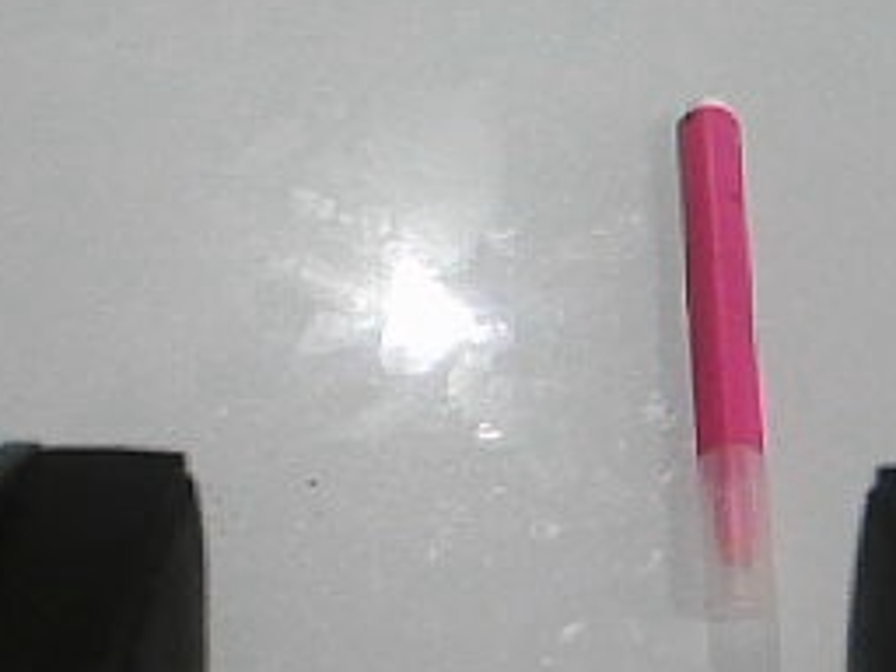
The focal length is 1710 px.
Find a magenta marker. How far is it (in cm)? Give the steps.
Location: (712, 155)
Opposite edges: (705, 102), (743, 612)
Size in the image = √((743 - 705)² + (612 - 102)²) = 511 px
Real size ≈ 12.4 cm
Distance = focal length · real size / size in the image = 1710 · 12.4 / 511 = 41.5 cm
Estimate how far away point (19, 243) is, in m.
0.428
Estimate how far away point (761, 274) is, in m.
0.419
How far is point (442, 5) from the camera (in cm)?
46.8
